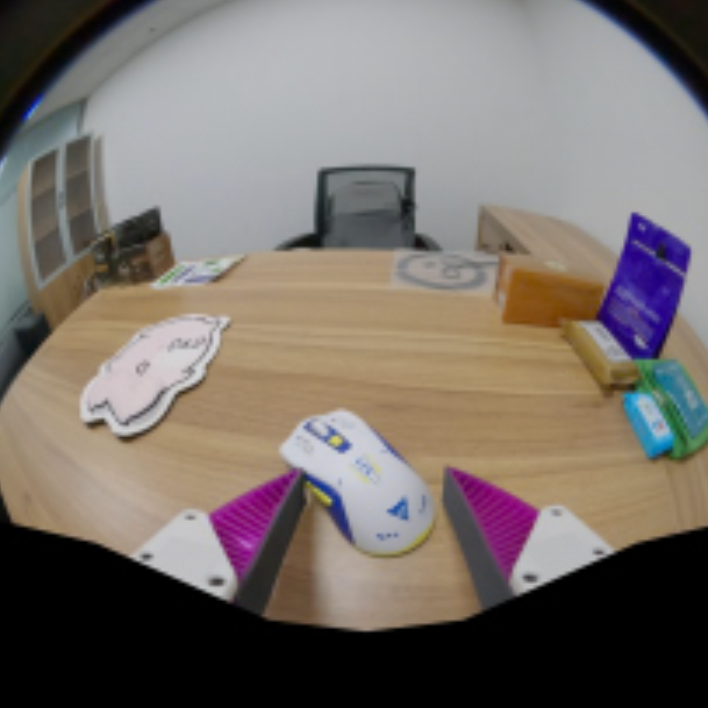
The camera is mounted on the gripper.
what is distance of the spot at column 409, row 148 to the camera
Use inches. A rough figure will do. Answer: Its depth is about 51 in.
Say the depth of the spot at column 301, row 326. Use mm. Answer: Looks like 375 mm.
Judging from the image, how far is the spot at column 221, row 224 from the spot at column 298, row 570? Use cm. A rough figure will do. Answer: Around 202 cm, point to point.
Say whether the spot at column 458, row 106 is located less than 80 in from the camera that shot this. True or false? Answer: true
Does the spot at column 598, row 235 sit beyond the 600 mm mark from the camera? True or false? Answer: true
